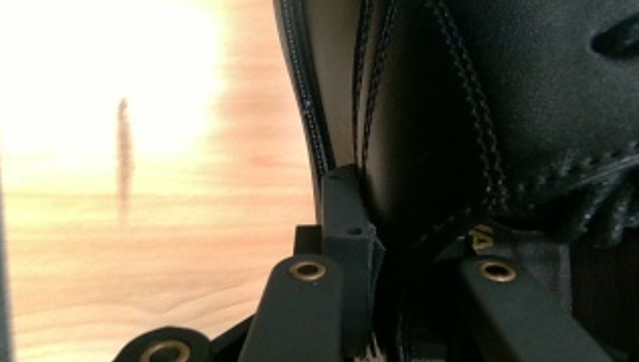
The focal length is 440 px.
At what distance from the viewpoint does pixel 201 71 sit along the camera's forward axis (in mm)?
319

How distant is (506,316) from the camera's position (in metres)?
0.065

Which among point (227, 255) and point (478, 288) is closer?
point (478, 288)

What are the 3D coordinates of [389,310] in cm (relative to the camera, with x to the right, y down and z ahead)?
(1.4, 2.6, 8.6)

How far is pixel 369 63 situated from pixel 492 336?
5.8 centimetres

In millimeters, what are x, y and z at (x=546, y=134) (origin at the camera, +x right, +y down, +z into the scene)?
(36, -7, 68)

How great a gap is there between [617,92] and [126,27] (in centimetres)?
31.1

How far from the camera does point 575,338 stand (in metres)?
0.059

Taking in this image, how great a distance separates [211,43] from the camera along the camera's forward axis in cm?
32.0

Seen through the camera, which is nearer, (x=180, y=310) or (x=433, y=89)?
(x=433, y=89)

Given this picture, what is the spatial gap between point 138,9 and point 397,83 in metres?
0.279

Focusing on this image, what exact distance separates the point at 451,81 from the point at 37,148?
11.89 inches

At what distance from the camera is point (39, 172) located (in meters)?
0.294

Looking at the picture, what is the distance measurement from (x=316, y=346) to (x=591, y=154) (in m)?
0.050

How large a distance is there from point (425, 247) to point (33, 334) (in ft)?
1.035

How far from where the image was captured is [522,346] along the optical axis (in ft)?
0.190

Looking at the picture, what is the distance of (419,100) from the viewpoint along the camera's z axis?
8.0 cm

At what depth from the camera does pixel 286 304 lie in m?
0.068

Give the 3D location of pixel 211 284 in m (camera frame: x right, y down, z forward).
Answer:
(-0.080, 0.077, 0.326)

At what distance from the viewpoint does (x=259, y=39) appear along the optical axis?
329 mm

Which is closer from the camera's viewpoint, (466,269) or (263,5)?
(466,269)
